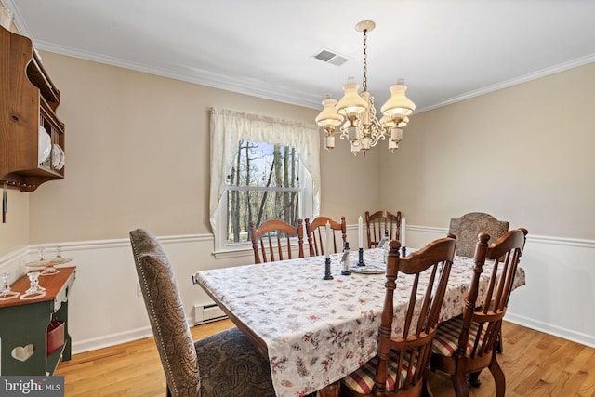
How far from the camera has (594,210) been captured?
7.96ft

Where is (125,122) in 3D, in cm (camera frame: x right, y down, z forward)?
(-148, -66, 250)

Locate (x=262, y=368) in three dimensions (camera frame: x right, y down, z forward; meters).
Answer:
(-0.15, 0.75, 1.29)

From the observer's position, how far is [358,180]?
13.1ft

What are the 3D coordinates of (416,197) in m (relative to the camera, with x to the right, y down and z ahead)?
(1.55, -0.01, 3.80)

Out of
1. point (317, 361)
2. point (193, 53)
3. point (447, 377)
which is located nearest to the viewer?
point (317, 361)

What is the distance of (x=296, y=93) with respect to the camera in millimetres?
3316

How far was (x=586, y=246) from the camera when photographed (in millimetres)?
2465

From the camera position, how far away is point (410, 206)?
3865 millimetres

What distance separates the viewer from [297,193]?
3.52 metres

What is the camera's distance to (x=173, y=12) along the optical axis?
1899 mm

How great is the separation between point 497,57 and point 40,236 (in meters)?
3.93

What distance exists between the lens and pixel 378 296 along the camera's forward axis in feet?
4.61

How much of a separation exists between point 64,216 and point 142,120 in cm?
99

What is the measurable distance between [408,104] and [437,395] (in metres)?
1.78

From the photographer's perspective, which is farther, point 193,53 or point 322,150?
point 322,150

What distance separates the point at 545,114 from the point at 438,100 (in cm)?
106

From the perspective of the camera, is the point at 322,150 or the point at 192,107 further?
the point at 322,150

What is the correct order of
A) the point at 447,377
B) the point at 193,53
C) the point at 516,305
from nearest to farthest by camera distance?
the point at 447,377 < the point at 193,53 < the point at 516,305

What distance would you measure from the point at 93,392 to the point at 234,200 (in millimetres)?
1851

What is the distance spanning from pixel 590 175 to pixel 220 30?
3.20m

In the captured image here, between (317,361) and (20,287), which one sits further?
(20,287)

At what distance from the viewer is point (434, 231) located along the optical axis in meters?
3.57
